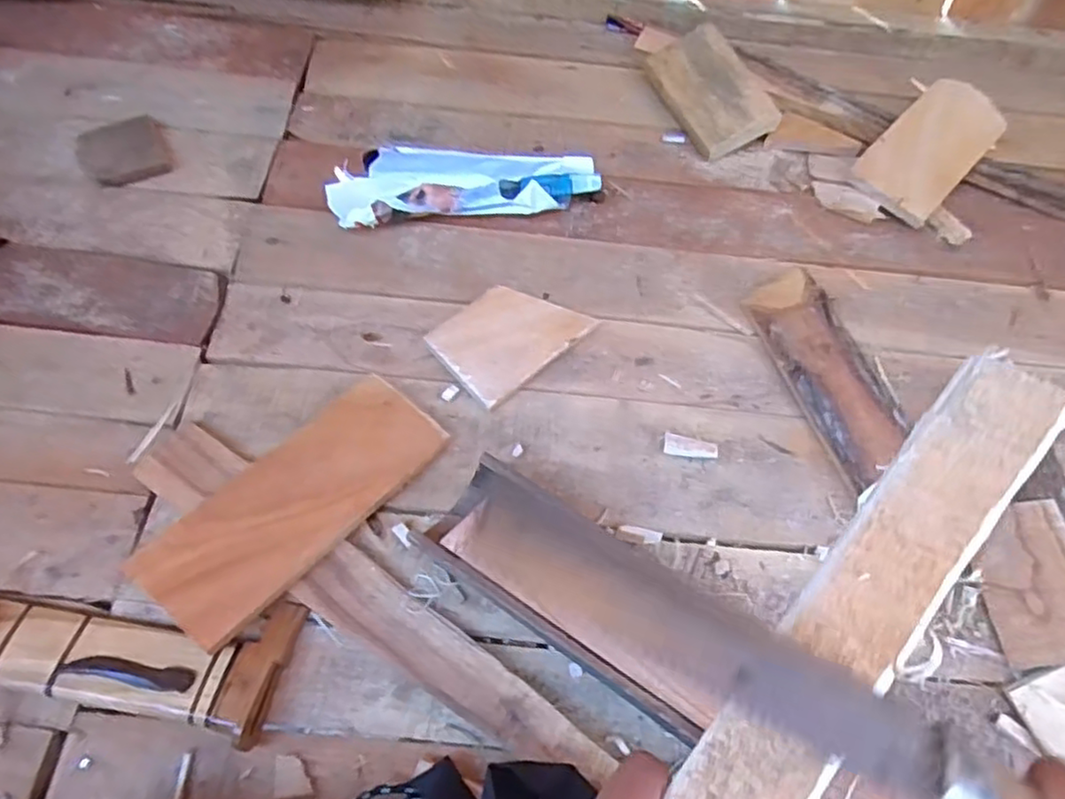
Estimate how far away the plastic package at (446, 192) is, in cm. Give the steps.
Edge pixels: (324, 196), (600, 174)
True size ≈ 28.3 cm
Size in pixels = √((600 - 324)² + (196 - 174)²) = 277 px
Focal length ≈ 680 px
Distance from the camera = focal length × true size / size in pixels = 680 × 28.3 / 277 = 69.5 cm
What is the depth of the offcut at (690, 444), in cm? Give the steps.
Edge pixels: (663, 442), (718, 453)
True size ≈ 4.9 cm
Size in pixels = √((718 - 663)² + (453 - 442)²) = 56 px
Distance from the camera = focal length × true size / size in pixels = 680 × 4.9 / 56 = 59.5 cm
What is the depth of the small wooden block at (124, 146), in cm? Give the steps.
Edge pixels: (79, 166), (167, 141)
True size ≈ 9.2 cm
Size in pixels = √((167 - 79)² + (166 - 141)²) = 91 px
Distance from the camera = focal length × true size / size in pixels = 680 × 9.2 / 91 = 68.7 cm
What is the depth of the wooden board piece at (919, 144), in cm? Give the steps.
Edge pixels: (984, 93), (880, 203)
True size ≈ 16.6 cm
Size in pixels = √((984 - 880)² + (203 - 93)²) = 151 px
Distance from the camera = focal length × true size / size in pixels = 680 × 16.6 / 151 = 74.8 cm
